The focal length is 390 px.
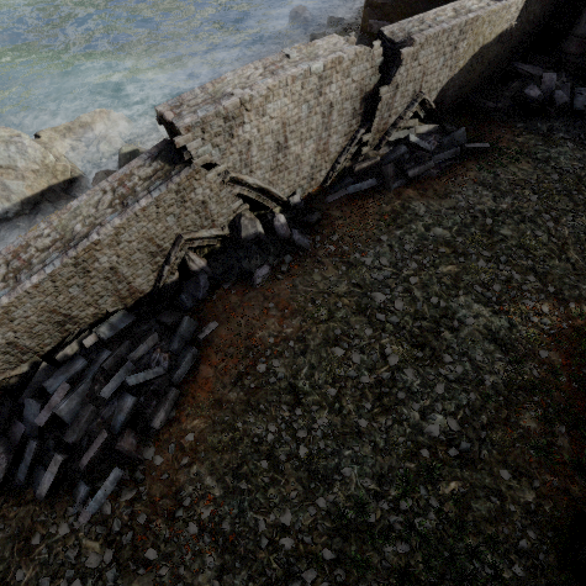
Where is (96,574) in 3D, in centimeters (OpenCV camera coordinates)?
(-266, 379, 516)

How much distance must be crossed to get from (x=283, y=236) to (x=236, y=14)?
1837 cm

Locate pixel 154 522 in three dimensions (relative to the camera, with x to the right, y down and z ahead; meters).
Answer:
(-2.00, 3.28, 5.55)

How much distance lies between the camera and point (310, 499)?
228 inches

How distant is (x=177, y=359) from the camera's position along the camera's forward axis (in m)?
6.95

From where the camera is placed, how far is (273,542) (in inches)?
216

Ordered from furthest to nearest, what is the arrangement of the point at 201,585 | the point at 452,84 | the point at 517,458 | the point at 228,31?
the point at 228,31, the point at 452,84, the point at 517,458, the point at 201,585

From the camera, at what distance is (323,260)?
805cm

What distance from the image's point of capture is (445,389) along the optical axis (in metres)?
6.76

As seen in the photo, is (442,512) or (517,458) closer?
(442,512)

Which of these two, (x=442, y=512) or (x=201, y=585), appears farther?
(x=442, y=512)

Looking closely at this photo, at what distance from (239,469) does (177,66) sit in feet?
60.3

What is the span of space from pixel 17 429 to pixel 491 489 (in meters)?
7.34

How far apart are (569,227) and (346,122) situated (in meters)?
5.06

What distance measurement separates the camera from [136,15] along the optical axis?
2039 centimetres

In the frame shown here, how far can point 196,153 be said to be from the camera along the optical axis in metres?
6.33

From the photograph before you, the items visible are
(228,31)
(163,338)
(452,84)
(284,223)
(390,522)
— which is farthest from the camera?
(228,31)

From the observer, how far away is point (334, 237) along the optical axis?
8.32 metres

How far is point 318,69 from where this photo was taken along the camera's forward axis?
272 inches

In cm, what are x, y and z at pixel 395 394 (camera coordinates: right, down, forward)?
(163, 164, 668)

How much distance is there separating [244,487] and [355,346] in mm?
2928

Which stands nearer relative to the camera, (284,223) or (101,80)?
(284,223)

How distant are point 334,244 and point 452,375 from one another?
10.6ft
